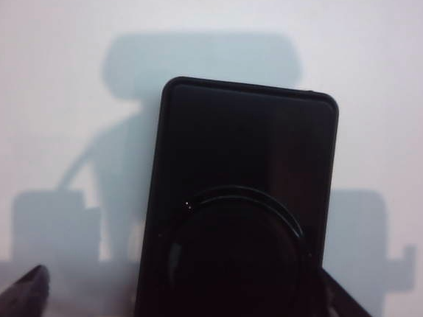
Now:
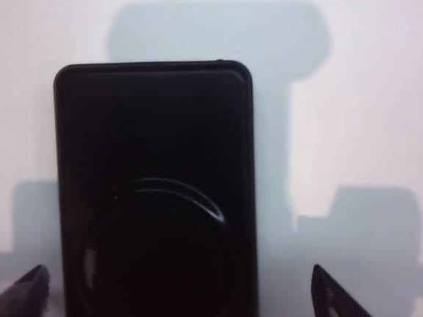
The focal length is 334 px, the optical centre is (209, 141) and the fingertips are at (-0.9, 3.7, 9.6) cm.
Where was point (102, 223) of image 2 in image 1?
[190, 221]
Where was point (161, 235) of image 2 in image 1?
[243, 238]
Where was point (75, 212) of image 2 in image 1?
[166, 209]
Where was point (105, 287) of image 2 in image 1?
[185, 281]
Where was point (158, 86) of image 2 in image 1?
[257, 106]
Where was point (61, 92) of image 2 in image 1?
[169, 99]
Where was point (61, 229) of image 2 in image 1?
[147, 224]
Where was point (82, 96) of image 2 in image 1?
[188, 106]
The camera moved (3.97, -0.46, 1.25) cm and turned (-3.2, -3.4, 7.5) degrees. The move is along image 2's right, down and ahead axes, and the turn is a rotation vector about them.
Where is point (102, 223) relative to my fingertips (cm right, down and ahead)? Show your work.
Same point in image 1: (190, 221)
Lens distortion: small
Without the rotation = (190, 221) rotated by (3.2, 3.4, -7.5) degrees = (219, 202)
Shift in x = 219 − 102 = 117 px
Pixels from centre = 219 − 209 = 10 px
Depth = (focal length × move right − pixels from centre × move ahead) ÷ shift = (334 × 3.97 − 10 × 1.25) ÷ 117 = (1325.98 − 12.5) ÷ 117 = 1313.48 ÷ 117 = 11.2 cm
Right of the camera = (x − centre x) × depth ÷ focal length = (102 − 209) × 11.2 ÷ 334 = -3.6 cm
Down from the camera = (y − centre y) × depth ÷ focal length = (223 − 141) × 11.2 ÷ 334 = 2.7 cm
Offset = (right, down, depth) − fingertips = (-3.6, 2.7, 11.2) − (-0.9, 3.7, 9.6) = (-2.7, -1.0, 1.6) cm
Is that point where the fingertips would close? no
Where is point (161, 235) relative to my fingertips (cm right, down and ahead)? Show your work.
Same point in image 1: (243, 238)
Lens distortion: small
Without the rotation = (243, 238) rotated by (3.2, 3.4, -7.5) degrees = (274, 212)
Shift in x = 274 − 161 = 113 px
Pixels from centre = 274 − 209 = 65 px
Depth = (focal length × move right − pixels from centre × move ahead) ÷ shift = (334 × 3.97 − 65 × 1.25) ÷ 113 = (1325.98 − 81.25) ÷ 113 = 1244.73 ÷ 113 = 11.0 cm
Right of the camera = (x − centre x) × depth ÷ focal length = (161 − 209) × 11.0 ÷ 334 = -1.6 cm
Down from the camera = (y − centre y) × depth ÷ focal length = (235 − 141) × 11.0 ÷ 334 = 3.1 cm
Offset = (right, down, depth) − fingertips = (-1.6, 3.1, 11.0) − (-0.9, 3.7, 9.6) = (-0.7, -0.6, 1.4) cm
Is that point where the fingertips would close? no
